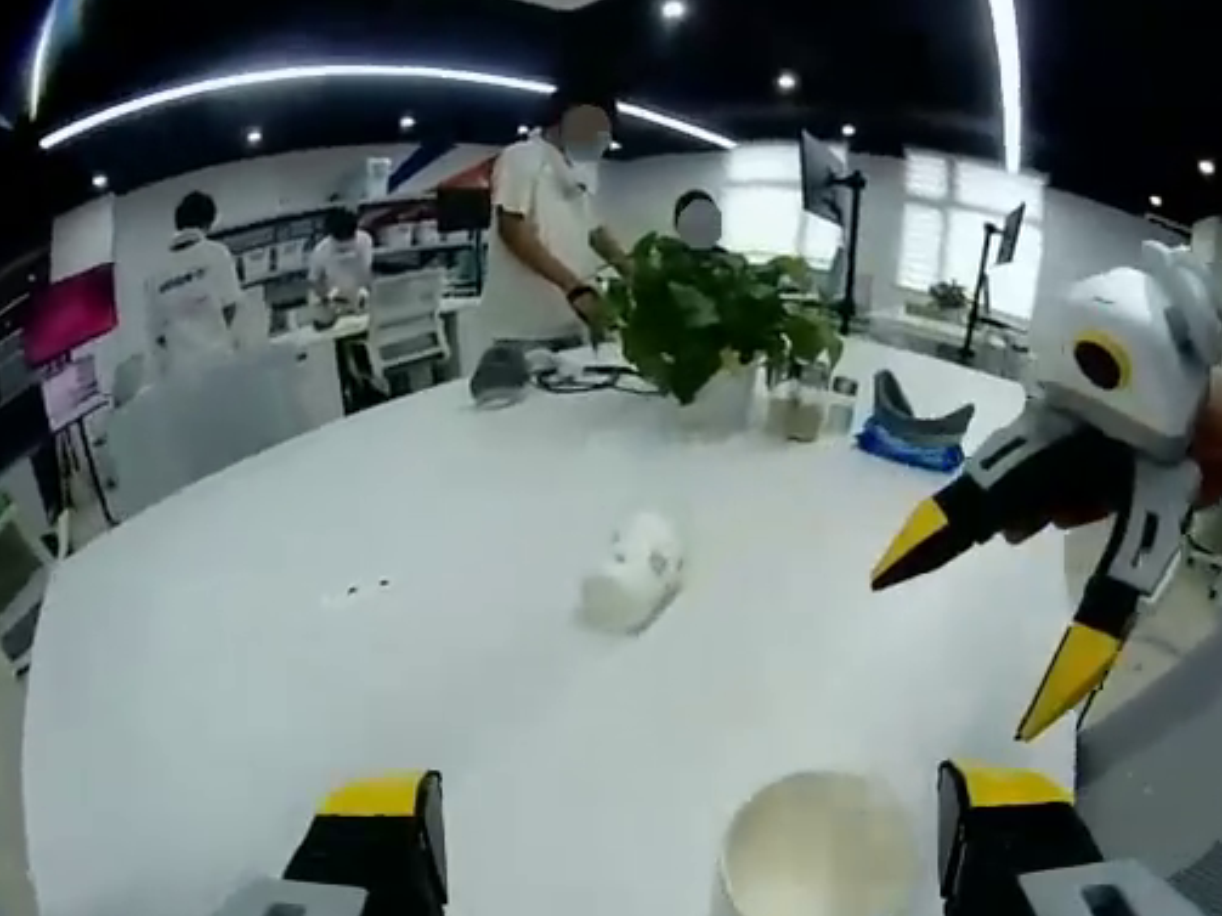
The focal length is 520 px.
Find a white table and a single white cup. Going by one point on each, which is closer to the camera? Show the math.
White table: at (336, 681), depth: about 32.1 cm
Single white cup: at (632, 572), depth: about 38.5 cm
Compare the depths: 32.1 < 38.5
Closer: white table
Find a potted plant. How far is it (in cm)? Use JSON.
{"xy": [713, 317], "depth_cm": 65.8}
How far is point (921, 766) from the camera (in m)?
0.298
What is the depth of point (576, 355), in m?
1.221
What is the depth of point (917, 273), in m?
4.387
